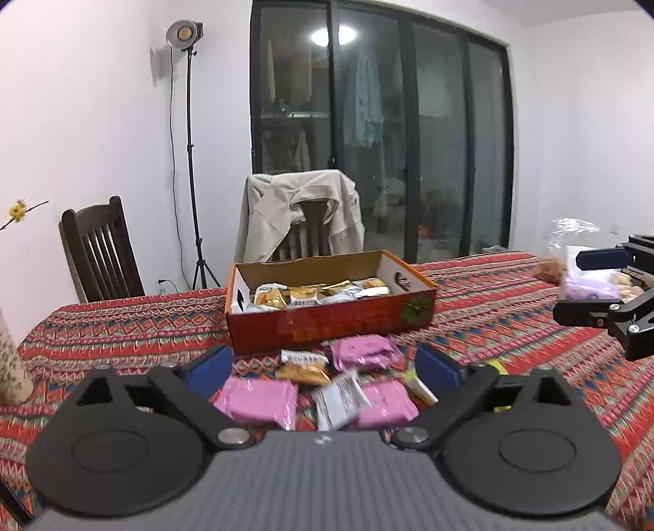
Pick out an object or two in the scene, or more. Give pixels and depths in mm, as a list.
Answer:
- beige jacket (303, 213): 1321 mm
- orange packet (305, 372): 348 mm
- lamp stand (190, 163): 1533 mm
- red cardboard box (331, 323): 436 mm
- blurred silver-white packet (341, 398): 302 mm

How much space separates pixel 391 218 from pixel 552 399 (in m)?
2.306

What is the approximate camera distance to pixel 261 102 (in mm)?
1788

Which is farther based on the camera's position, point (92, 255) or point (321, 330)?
point (92, 255)

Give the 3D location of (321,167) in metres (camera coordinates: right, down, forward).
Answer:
(-0.027, -0.735, 2.053)

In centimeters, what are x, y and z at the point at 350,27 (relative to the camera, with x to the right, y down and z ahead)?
(18.4, -178.3, 169.3)

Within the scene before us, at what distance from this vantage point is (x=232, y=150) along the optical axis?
1698 millimetres

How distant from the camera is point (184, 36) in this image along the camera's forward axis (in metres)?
1.179

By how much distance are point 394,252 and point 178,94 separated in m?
1.916

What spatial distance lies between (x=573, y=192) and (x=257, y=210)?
2.746 meters

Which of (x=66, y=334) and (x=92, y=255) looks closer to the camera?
(x=66, y=334)

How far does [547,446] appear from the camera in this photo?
1.76 inches

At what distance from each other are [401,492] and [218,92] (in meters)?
1.982

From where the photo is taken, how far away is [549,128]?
7.011 feet

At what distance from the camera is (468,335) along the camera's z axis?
446 millimetres

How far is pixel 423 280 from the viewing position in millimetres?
503

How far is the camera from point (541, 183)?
92.34 inches

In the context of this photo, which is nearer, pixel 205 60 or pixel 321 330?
pixel 321 330
